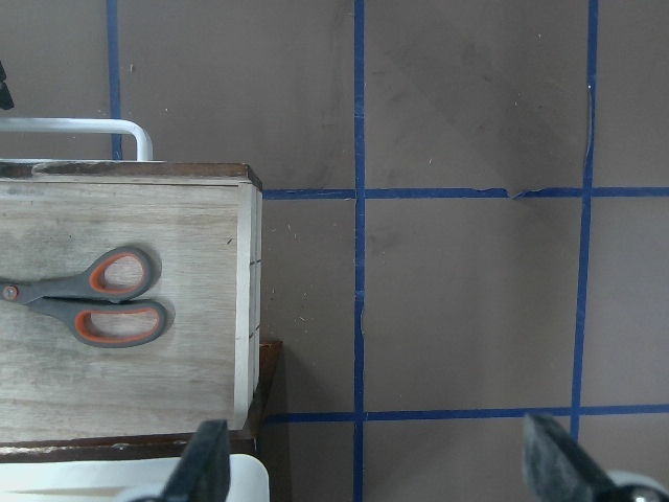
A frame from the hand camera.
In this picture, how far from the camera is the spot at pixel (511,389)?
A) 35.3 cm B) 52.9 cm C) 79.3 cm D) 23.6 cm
B
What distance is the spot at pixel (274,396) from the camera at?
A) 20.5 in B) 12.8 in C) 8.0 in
A
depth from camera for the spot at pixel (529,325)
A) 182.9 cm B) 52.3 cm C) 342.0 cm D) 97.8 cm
B
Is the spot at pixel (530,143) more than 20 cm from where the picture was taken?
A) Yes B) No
A
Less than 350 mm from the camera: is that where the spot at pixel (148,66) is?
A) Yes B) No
B
